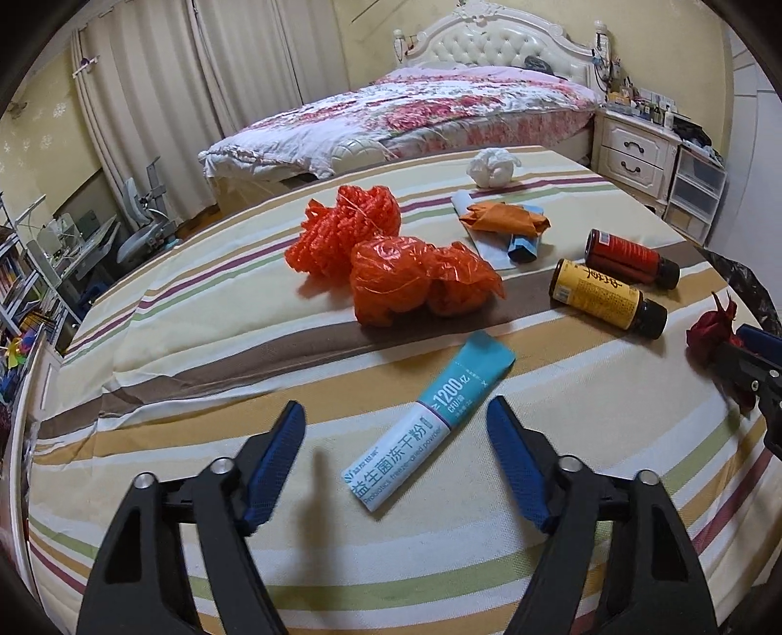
Operator: Between the red bottle at (623, 259) and the striped sheet at (188, 360), which is at greater depth?
1. the striped sheet
2. the red bottle
Robot: 1
Operator: How far should the jaws open to grab the blue tube at (470, 375)?
Robot: 2 cm
Operator: Tell me the distance from the viewpoint to the blue tube at (470, 375).
1. 23 cm
2. 13 cm
Robot: 2
Operator: How far is the blue tube at (470, 375) from the striped sheet at (188, 360)?
1. 11 cm
2. 6 cm
3. 18 cm
4. 4 cm
Robot: 3
